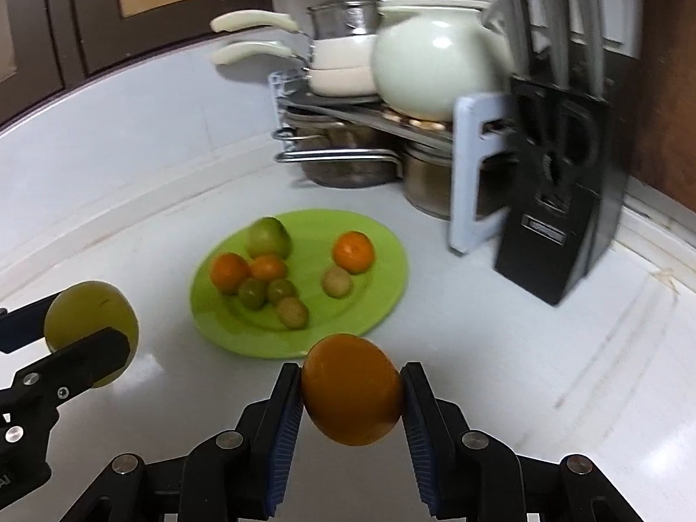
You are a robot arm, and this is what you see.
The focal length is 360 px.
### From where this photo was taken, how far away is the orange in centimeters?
10.2 centimetres

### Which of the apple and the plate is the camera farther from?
the plate

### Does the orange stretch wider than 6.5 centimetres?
no

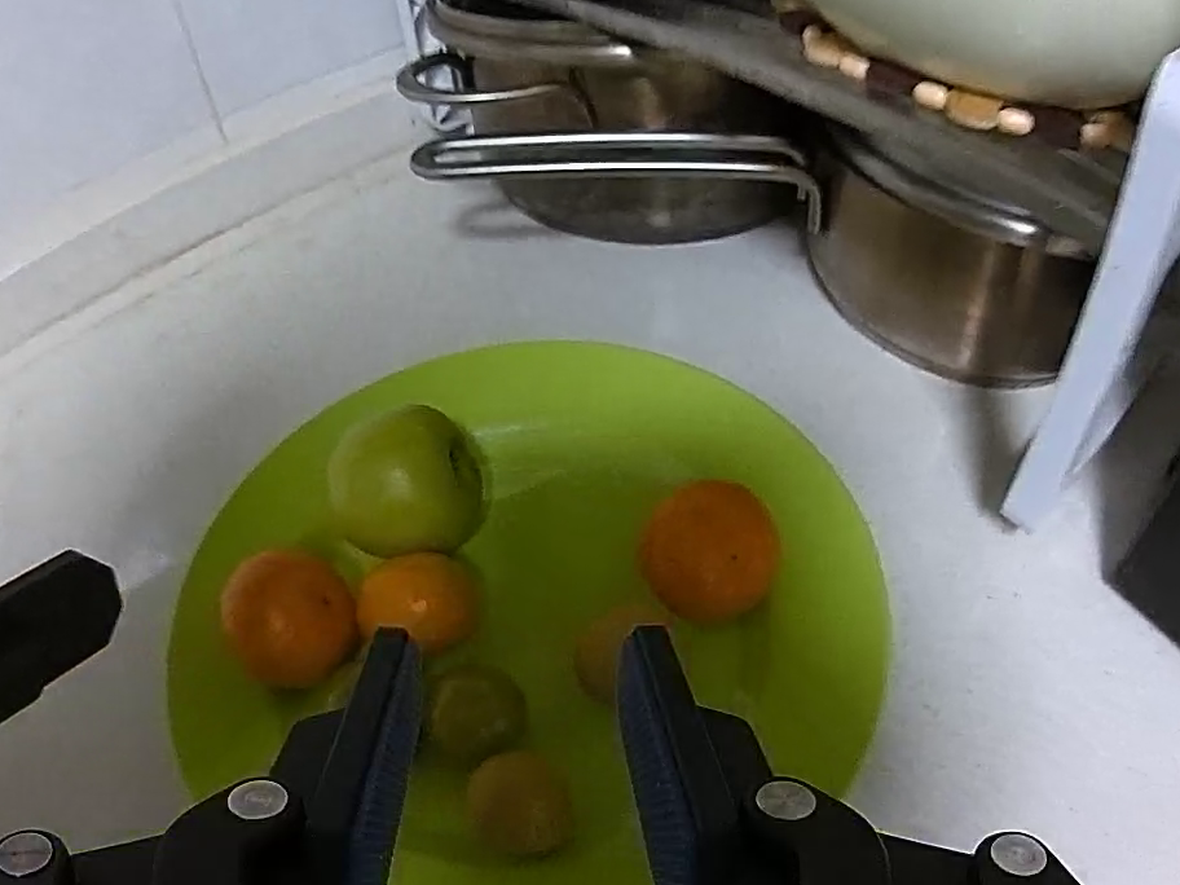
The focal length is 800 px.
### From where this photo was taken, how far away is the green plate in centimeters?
20.2 centimetres

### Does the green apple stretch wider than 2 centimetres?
yes

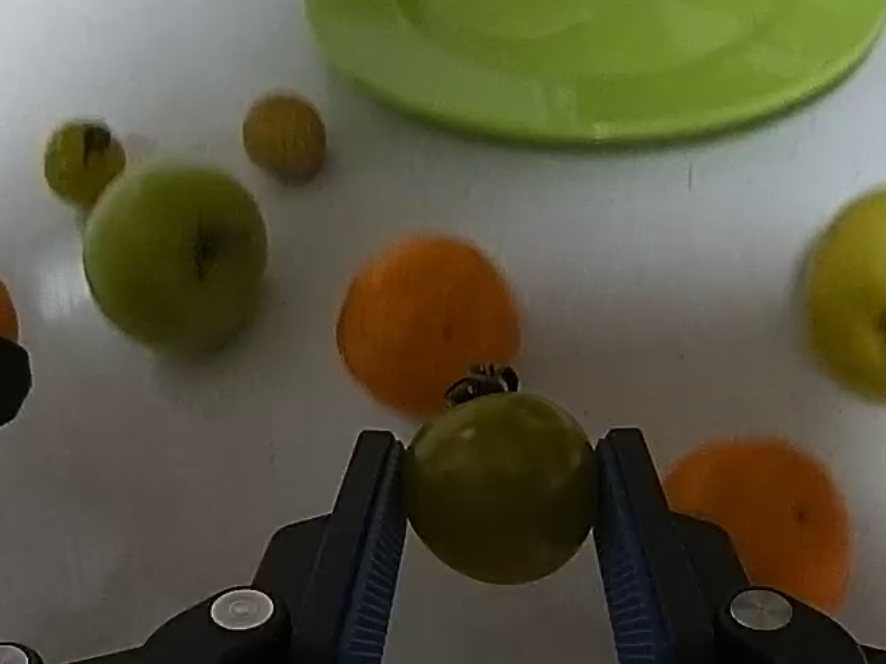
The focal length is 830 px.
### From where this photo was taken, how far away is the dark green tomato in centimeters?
10.7 centimetres

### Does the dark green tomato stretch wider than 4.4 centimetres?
no

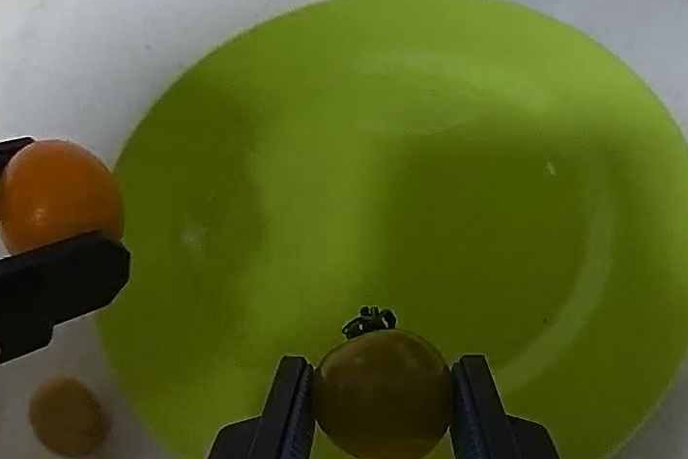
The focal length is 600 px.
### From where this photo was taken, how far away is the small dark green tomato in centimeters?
10.7 centimetres

